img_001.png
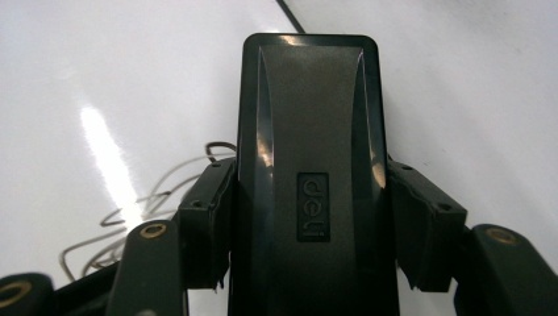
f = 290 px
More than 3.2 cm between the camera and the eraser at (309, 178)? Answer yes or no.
yes
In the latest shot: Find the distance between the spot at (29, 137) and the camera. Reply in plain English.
Seen from the camera, the spot at (29, 137) lies at a depth of 12.1 cm.
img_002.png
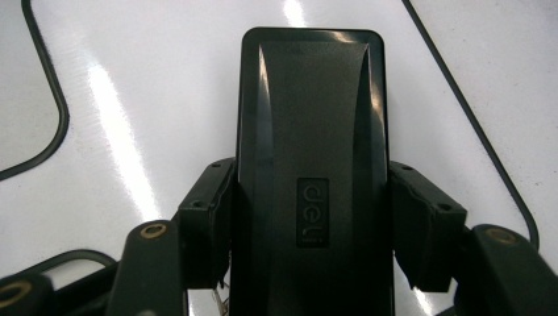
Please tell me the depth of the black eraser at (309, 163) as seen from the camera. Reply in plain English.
The camera sees the black eraser at (309, 163) at a depth of 7.9 cm.
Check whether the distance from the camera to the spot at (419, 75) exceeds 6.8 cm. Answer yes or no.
yes
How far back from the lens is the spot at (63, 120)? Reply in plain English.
The picture puts the spot at (63, 120) at a depth of 11.8 cm.
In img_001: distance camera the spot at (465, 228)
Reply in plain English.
The spot at (465, 228) sits 6.5 cm from the camera.
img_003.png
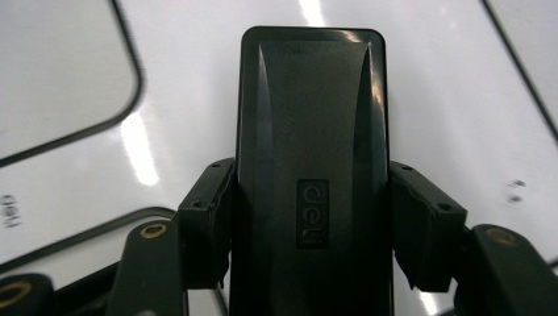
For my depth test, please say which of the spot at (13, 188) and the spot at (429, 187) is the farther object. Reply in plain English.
From the camera's viewpoint, the farther of the spot at (13, 188) and the spot at (429, 187) is the spot at (13, 188).
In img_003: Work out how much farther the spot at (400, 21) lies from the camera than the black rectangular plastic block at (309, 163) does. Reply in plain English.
Subtracting the depth of the black rectangular plastic block at (309, 163) from that of the spot at (400, 21) gives 5.4 cm.
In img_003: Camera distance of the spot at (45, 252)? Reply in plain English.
The range from the camera to the spot at (45, 252) is 10.9 cm.
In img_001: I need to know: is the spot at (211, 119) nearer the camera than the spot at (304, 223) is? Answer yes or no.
no
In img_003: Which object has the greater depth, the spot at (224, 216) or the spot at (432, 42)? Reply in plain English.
Comparing how far the spot at (224, 216) and the spot at (432, 42) are from the camera, the farther is the spot at (432, 42).
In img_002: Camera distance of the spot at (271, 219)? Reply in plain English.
The distance between the camera and the spot at (271, 219) comes out to 7.6 cm.
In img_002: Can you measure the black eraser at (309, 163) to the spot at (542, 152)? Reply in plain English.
The straight-line distance between the black eraser at (309, 163) and the spot at (542, 152) is 12.8 cm.
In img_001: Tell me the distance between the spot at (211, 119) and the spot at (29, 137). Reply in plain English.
A straight line from the spot at (211, 119) to the spot at (29, 137) would be 7.8 cm long.
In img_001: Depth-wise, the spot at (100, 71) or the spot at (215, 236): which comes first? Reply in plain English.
Between the spot at (100, 71) and the spot at (215, 236), the one more in the foreground is the spot at (215, 236).
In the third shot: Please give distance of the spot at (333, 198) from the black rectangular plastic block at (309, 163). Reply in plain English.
The spot at (333, 198) and the black rectangular plastic block at (309, 163) are 1.1 cm apart.
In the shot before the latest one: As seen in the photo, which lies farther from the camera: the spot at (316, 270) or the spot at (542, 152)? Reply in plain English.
Checking the spot at (316, 270) against the spot at (542, 152), the farther from the camera turns out to be the spot at (542, 152).
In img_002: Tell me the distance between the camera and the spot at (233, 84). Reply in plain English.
Relative to the camera, the spot at (233, 84) sits at a depth of 12.5 cm.
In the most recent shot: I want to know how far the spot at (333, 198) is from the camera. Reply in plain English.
The spot at (333, 198) sits 7.6 cm from the camera.
